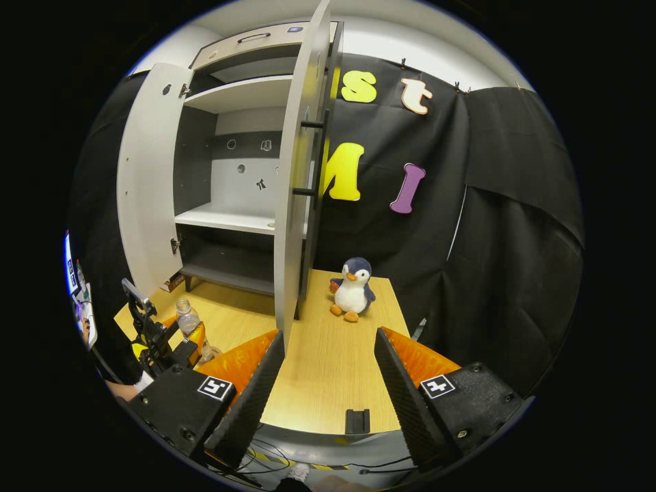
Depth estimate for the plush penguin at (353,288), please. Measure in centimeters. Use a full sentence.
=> From where the picture was taken, the plush penguin at (353,288) is about 66.2 cm away.
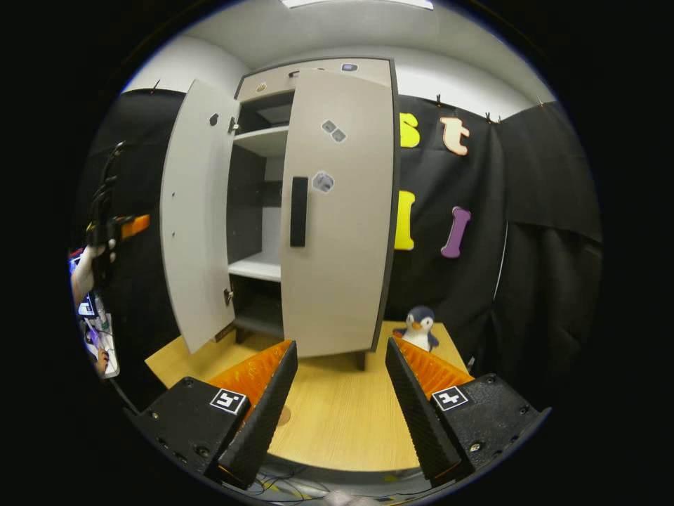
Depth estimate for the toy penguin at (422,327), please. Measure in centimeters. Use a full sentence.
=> From where the picture was taken, the toy penguin at (422,327) is about 60.4 cm away.
